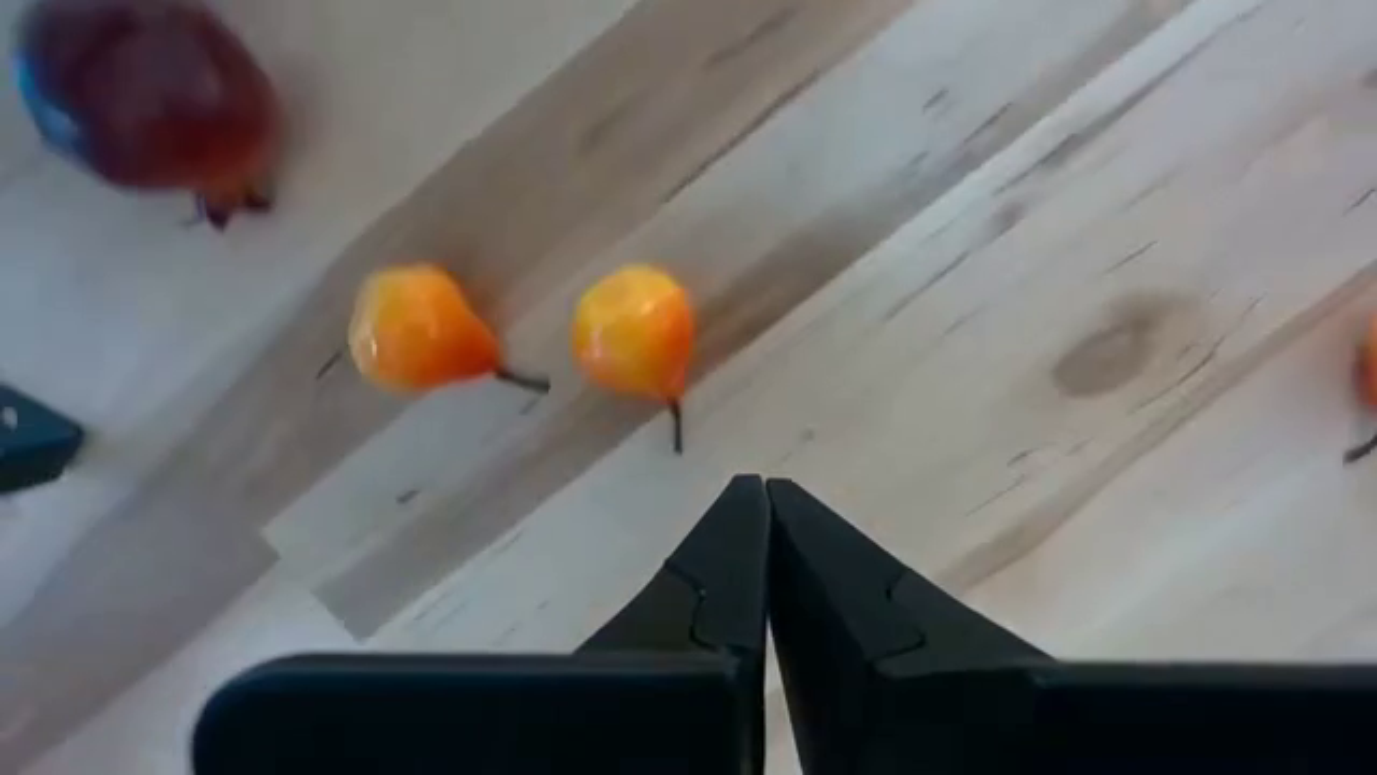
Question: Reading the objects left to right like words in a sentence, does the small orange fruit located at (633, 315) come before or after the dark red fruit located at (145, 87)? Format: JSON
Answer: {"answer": "after"}

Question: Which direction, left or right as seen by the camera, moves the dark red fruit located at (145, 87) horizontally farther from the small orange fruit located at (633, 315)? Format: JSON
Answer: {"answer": "left"}

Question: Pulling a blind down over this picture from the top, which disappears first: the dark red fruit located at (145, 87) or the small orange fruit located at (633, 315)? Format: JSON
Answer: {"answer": "the dark red fruit"}

